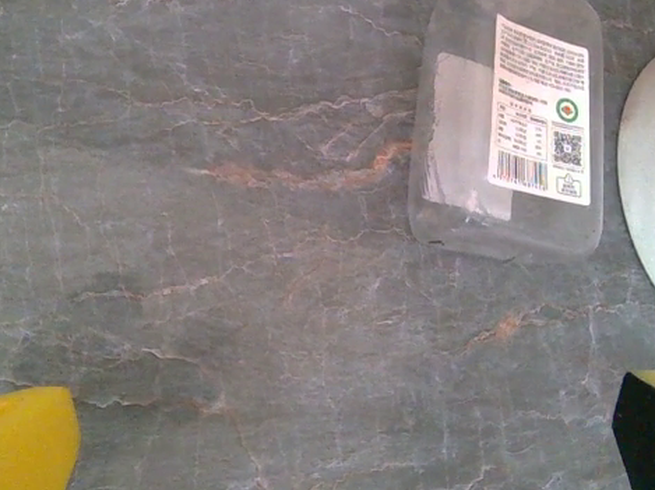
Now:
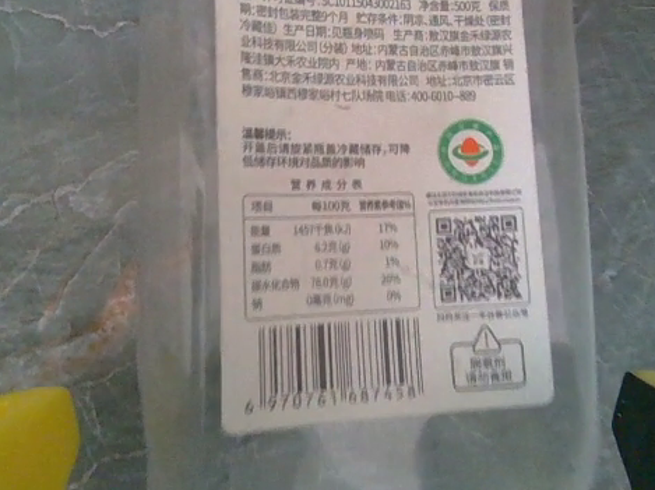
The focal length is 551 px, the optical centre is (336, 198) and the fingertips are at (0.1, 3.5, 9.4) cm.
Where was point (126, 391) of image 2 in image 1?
[380, 200]
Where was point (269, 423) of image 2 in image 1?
[499, 183]
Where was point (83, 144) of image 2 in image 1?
[374, 81]
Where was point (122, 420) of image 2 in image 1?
[377, 213]
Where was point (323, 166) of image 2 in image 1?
[520, 100]
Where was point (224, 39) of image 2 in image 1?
[497, 46]
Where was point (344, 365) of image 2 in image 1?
[522, 172]
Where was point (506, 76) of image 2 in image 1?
[581, 86]
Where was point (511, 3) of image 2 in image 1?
[585, 61]
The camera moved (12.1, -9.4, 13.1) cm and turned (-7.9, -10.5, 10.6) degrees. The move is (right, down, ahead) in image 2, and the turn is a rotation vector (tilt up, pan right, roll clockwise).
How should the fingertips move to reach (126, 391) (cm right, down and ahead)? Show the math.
Same point in image 1: (380, 200)
Lens distortion: small
Corrected for the turn = (380, 200) rotated by (7.9, 10.5, -10.6) degrees = (477, 104)
Parallax in x = 477 - 126 = 351 px
Pixels from centre = 477 - 336 = 141 px
Depth = (focal length * move right - pixels from centre * move ahead) / parallax = (551 * 12.1 - 141 * 13.1) / 351 = (6667.1 - 1847.1) / 351 = 4820 / 351 = 13.7 cm
Right of the camera = (x - centre x) * depth / focal length = (126 - 336) * 13.7 / 551 = -5.2 cm
Down from the camera = (y - centre y) * depth / focal length = (391 - 198) * 13.7 / 551 = 4.8 cm
From the fingertips = (right, down, depth) - fingertips = (-5.2, 4.8, 13.7) - (0.1, 3.5, 9.4) = (-5.3, 1.3, 4.3) cm
Between the fingers? no
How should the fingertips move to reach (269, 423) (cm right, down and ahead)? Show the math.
Same point in image 1: (499, 183)
Lens distortion: small
Corrected for the turn = (499, 183) rotated by (7.9, 10.5, -10.6) degrees = (607, 60)
Parallax in y = 60 - 423 = -363 px
Pixels from centre = 60 - 198 = -138 px
Depth = (focal length * move down - pixels from centre * move ahead) / parallax = (551 * (-9.4) - (-138) * 13.1) / (-363) = (-5179.4 - (-1807.8)) / (-363) = -3371.6 / (-363) = 9.3 cm
Right of the camera = (x - centre x) * depth / focal length = (269 - 336) * 9.3 / 551 = -1.1 cm
Down from the camera = (y - centre y) * depth / focal length = (423 - 198) * 9.3 / 551 = 3.8 cm
From the fingertips = (right, down, depth) - fingertips = (-1.1, 3.8, 9.3) - (0.1, 3.5, 9.4) = (-1.2, 0.3, -0.1) cm
Between the fingers? yes
